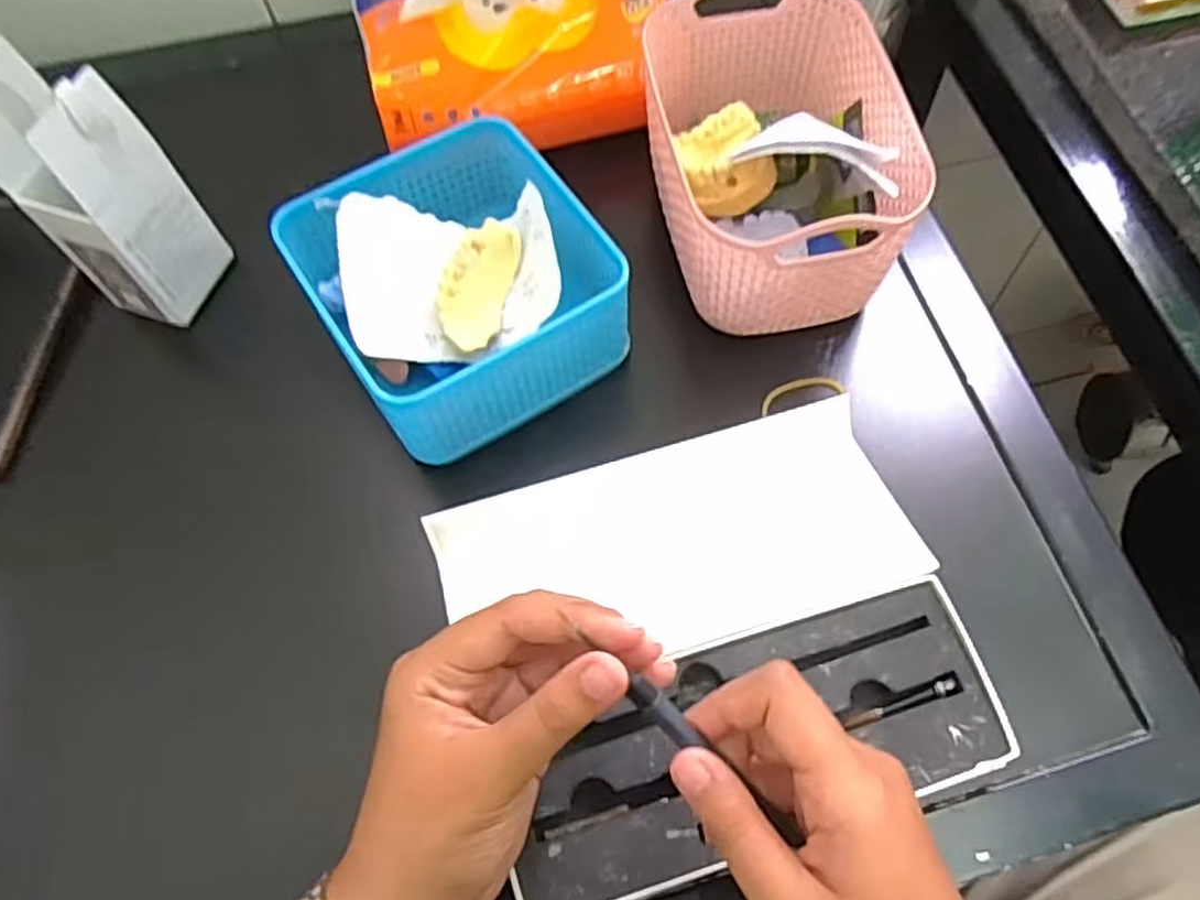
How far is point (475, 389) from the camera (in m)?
0.360
